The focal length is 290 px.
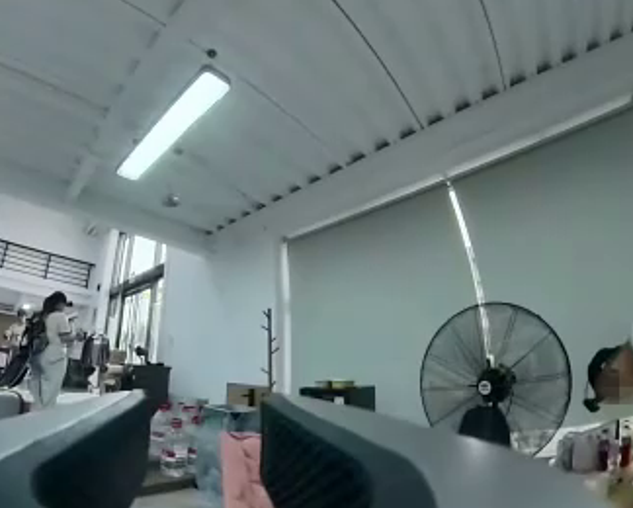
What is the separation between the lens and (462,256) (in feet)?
8.064

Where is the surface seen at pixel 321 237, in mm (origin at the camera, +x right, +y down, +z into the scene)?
(55, -178, 3273)

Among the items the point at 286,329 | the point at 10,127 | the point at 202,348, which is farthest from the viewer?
the point at 202,348

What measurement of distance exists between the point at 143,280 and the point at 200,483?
425.2 centimetres

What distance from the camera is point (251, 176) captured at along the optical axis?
111.30 inches

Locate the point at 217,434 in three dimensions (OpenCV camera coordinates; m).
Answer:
(-0.781, 1.665, 2.340)

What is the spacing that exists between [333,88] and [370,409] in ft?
7.367

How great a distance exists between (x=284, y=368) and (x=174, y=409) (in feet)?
4.305

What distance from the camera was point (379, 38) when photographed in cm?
167.2

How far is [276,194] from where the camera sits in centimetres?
321.9

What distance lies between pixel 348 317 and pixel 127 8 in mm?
2931

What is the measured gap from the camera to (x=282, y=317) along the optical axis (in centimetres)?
313.9

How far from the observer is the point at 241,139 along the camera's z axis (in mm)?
2308

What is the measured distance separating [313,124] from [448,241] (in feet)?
4.751

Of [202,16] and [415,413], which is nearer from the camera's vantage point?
[202,16]

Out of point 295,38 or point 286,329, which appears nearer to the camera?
point 295,38

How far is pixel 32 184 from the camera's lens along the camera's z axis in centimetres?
198.7

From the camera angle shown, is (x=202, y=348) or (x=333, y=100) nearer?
(x=333, y=100)

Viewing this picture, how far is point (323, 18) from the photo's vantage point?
148.4 cm

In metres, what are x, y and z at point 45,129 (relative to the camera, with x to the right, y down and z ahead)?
(-2.155, -1.086, 1.611)

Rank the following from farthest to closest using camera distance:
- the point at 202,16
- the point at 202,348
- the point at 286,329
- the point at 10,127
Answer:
1. the point at 202,348
2. the point at 286,329
3. the point at 10,127
4. the point at 202,16

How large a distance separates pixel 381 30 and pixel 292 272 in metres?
2.444

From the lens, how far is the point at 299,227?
3.219 meters
